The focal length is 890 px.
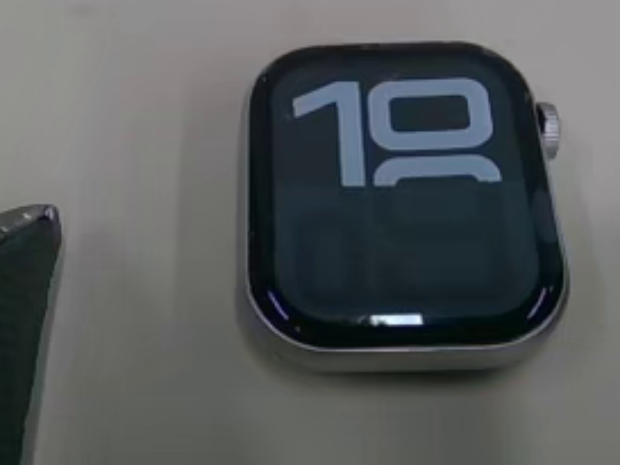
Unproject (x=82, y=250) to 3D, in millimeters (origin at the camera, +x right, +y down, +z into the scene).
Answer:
(-27, 2, 108)

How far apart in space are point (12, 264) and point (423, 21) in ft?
0.210

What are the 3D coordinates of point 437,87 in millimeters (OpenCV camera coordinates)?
(15, -17, 104)

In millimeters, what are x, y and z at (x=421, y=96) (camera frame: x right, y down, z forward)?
(13, -16, 104)

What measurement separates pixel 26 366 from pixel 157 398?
1.6cm

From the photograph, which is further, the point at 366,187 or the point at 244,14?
the point at 244,14

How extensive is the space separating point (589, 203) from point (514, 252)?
0.020 m

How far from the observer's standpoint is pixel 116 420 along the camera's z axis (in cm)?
9.9

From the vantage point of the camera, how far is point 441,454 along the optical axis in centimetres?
9.9

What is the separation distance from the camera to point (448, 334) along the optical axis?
9.3cm

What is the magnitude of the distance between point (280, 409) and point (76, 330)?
0.99 inches

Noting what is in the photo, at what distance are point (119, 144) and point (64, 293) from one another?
2.1 cm

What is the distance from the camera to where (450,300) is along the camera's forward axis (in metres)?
0.094

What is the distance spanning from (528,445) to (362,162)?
35 mm

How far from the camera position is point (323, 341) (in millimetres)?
92

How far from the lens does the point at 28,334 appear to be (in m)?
0.091

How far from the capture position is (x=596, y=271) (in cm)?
10.7

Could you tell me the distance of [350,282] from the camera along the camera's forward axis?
0.310 feet

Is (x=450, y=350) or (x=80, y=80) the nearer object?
(x=450, y=350)

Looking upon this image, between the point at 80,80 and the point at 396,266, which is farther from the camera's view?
the point at 80,80

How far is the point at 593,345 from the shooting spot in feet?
0.342
